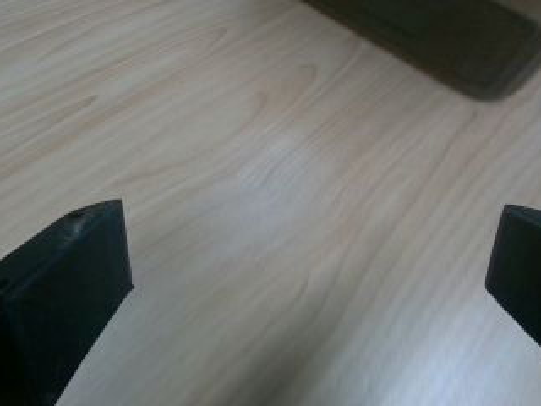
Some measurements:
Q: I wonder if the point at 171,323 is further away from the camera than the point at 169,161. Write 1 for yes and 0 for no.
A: 0
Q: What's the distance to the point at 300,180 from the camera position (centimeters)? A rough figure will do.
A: 19 centimeters
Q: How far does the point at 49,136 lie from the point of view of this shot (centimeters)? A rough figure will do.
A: 19 centimeters
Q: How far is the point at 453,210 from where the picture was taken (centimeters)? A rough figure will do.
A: 18 centimeters
